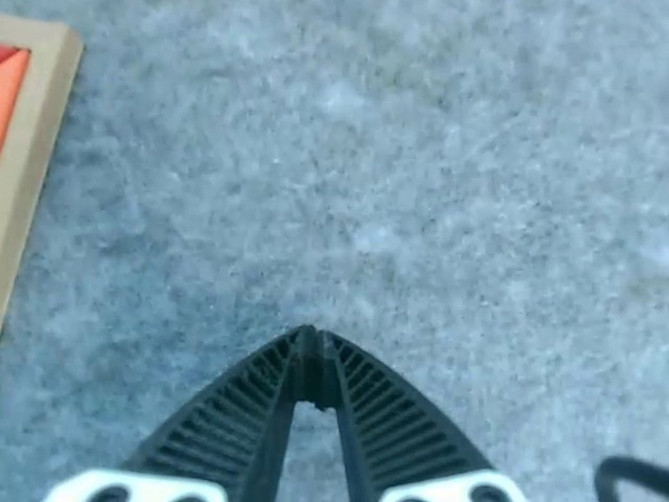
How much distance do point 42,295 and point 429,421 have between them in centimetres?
12.1

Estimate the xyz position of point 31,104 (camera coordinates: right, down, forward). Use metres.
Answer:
(-0.095, -0.044, 0.142)

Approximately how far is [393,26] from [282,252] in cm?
7.7

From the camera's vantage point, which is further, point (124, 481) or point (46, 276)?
point (46, 276)

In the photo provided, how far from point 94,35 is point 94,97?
0.022 meters

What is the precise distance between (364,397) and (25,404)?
107 mm

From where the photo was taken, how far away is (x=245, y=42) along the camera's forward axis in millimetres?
148

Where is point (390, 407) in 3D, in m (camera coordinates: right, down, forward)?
(0.009, 0.032, 0.095)

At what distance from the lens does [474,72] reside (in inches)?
5.50

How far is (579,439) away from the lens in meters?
0.123

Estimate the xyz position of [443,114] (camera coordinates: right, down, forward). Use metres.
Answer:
(0.029, -0.040, 0.139)

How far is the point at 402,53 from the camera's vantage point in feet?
0.469

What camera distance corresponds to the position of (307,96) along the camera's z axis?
0.144 m

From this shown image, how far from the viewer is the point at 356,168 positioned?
0.139 meters

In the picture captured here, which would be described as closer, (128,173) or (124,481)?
(124,481)

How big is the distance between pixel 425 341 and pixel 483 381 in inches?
0.72

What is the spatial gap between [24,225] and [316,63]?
102 millimetres

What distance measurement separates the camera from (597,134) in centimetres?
13.4

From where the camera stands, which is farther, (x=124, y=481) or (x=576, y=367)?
(x=576, y=367)

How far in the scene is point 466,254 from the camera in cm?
13.3

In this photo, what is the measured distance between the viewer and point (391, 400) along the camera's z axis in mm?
98
